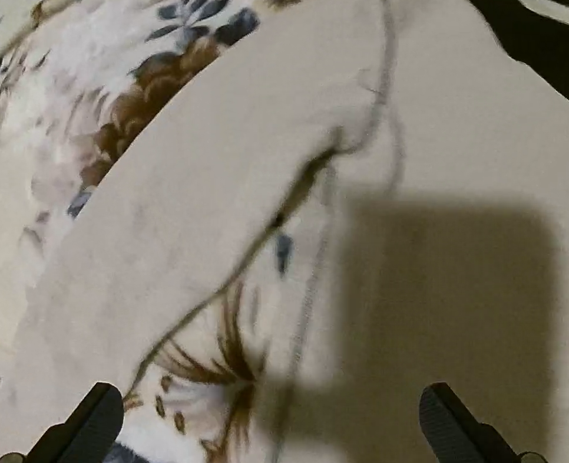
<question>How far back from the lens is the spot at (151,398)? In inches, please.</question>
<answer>Maybe 6.2 inches.</answer>
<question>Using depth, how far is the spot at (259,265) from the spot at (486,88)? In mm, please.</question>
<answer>It's about 158 millimetres.</answer>
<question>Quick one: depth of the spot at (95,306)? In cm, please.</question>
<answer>It's roughly 17.6 centimetres from the lens.</answer>
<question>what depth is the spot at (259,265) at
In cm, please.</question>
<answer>That's 16.5 centimetres.</answer>
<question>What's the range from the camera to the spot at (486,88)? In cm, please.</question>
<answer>That's 16.8 centimetres.</answer>
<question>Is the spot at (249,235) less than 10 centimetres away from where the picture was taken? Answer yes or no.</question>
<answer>no</answer>
